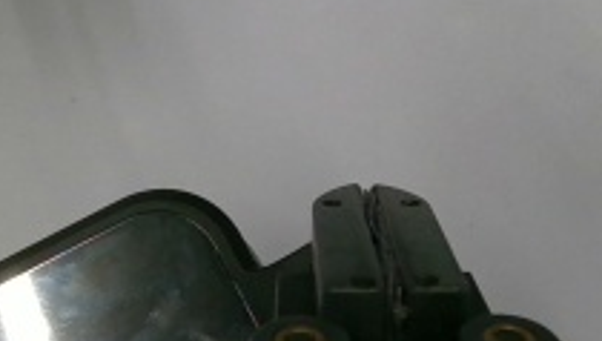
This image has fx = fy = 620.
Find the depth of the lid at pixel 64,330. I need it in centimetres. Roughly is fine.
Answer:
Around 12 cm.
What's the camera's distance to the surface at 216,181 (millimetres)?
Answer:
About 210 mm.
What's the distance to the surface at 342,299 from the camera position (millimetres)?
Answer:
78 mm or so.
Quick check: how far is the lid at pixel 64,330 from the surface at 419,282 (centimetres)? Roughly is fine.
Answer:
Roughly 7 cm in a straight line.
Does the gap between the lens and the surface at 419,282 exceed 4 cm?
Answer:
Yep
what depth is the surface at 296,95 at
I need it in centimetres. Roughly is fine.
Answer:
22 cm from the camera.
